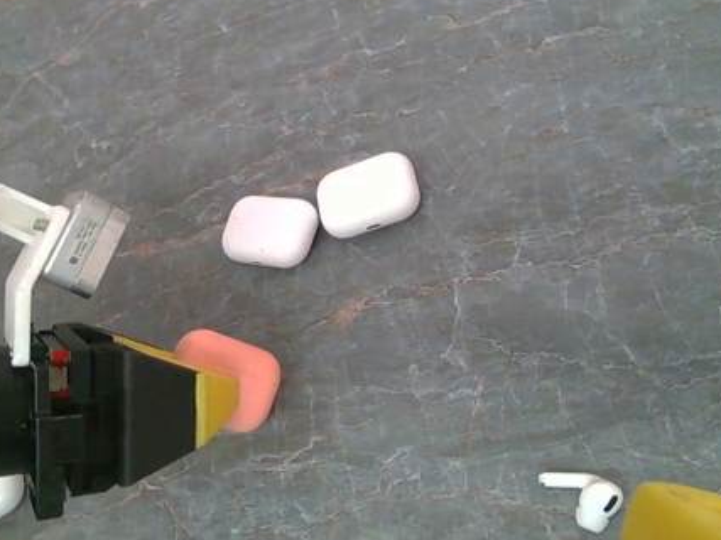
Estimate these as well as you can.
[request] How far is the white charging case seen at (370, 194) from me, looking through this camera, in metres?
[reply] 0.379 m
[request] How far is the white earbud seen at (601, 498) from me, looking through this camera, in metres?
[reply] 0.268 m
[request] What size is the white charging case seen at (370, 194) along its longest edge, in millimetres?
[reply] 58 mm
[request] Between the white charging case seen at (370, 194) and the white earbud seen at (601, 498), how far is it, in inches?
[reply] 7.6 in
